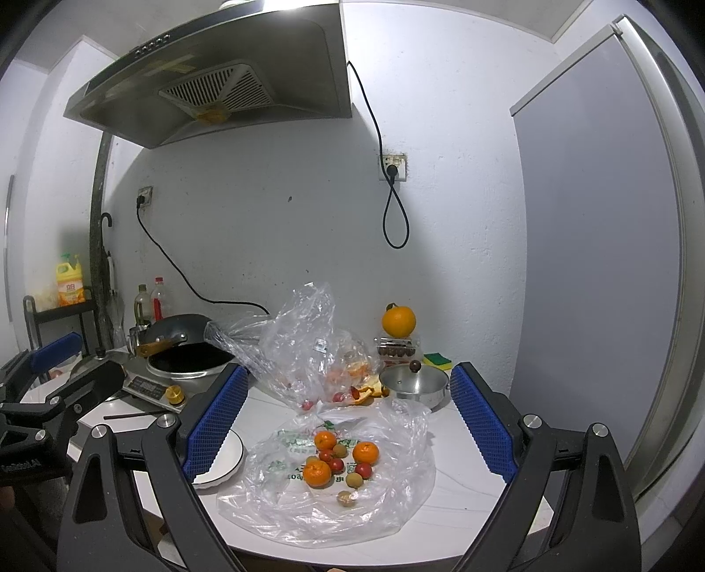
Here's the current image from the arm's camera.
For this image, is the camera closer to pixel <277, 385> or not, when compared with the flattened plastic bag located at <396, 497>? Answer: No
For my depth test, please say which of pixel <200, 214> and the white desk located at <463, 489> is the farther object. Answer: Pixel <200, 214>
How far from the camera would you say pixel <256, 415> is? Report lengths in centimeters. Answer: 54.3 cm
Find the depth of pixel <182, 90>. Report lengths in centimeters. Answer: 54.1 cm
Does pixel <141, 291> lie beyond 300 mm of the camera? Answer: Yes
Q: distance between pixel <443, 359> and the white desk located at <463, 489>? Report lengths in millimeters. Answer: 525 mm
